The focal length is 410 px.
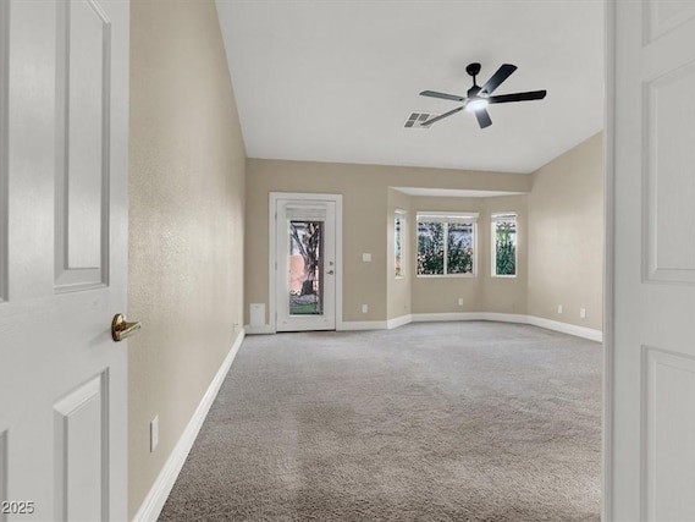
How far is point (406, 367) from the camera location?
4200 mm

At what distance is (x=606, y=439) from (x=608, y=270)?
52 cm

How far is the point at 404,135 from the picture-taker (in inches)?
225

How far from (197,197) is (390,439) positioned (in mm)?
1918

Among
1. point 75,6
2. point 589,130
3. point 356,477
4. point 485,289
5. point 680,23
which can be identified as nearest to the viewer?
point 75,6

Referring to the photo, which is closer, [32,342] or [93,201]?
[32,342]

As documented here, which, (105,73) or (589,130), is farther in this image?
(589,130)

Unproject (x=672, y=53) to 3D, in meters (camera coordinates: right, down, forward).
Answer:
(0.85, -0.54, 1.05)

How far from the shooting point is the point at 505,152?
635 cm

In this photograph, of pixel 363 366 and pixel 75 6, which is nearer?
pixel 75 6

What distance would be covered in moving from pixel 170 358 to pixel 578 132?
601cm

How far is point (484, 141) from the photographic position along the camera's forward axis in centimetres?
598

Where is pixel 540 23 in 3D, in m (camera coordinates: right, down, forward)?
(1.77, -2.17, 3.73)

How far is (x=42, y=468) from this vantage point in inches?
26.4

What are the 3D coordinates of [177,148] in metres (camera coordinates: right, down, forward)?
(-0.87, -0.58, 2.13)

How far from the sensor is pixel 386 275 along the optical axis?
6.60 meters

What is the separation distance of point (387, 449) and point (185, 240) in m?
1.63

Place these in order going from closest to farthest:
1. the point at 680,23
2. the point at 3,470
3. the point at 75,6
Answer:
the point at 3,470 < the point at 75,6 < the point at 680,23

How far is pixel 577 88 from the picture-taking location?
15.3 feet

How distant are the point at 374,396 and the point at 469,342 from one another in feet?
8.73

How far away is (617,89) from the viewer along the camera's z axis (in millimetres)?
1213

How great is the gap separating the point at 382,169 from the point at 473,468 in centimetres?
522

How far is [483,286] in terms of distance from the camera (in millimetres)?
7770
